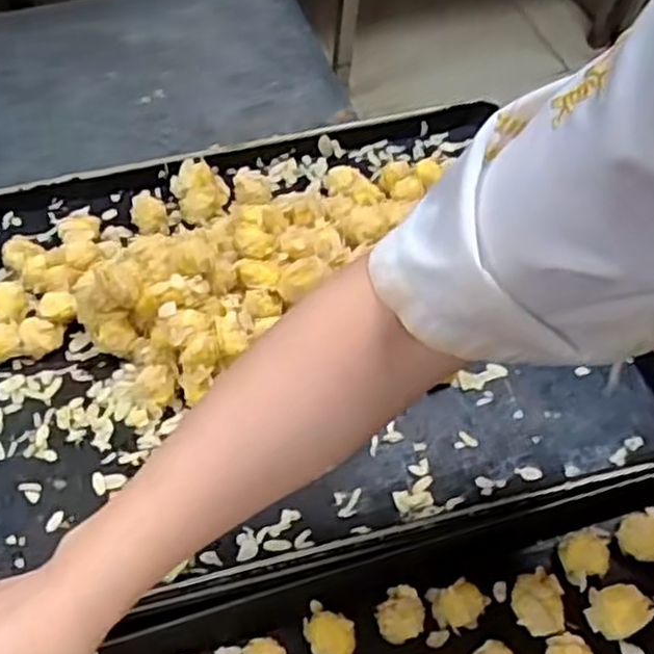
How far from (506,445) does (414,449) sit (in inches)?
2.68

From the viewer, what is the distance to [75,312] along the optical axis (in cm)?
61.2

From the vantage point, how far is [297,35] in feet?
2.916

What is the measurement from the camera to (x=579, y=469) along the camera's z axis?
1.872 feet

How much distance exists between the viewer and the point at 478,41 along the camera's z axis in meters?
2.262

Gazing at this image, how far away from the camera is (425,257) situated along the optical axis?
349mm

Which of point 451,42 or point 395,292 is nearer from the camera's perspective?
point 395,292

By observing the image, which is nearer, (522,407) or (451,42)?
(522,407)

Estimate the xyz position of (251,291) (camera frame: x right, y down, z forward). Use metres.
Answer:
(-0.058, -0.026, 0.585)

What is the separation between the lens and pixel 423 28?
221.7 centimetres

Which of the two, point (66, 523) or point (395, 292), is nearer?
point (395, 292)

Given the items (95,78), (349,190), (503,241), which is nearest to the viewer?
(503,241)

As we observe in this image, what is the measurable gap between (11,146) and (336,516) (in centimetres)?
50.8

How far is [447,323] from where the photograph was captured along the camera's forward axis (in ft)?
1.160

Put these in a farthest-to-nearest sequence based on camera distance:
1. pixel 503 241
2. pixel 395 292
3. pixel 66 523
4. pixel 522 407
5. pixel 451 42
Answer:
pixel 451 42 > pixel 522 407 > pixel 66 523 > pixel 395 292 > pixel 503 241

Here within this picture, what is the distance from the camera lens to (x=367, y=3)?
7.051 feet

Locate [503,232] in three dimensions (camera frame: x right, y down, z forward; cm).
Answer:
(7.0, -3.8, 32.1)

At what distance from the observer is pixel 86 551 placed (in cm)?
36.1

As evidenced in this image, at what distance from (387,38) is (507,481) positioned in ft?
6.028

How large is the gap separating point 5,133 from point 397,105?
1560 mm

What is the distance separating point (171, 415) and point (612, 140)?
0.382 meters

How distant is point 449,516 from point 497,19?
80.99 inches

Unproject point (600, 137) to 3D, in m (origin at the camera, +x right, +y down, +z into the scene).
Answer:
(0.100, -0.069, 0.301)
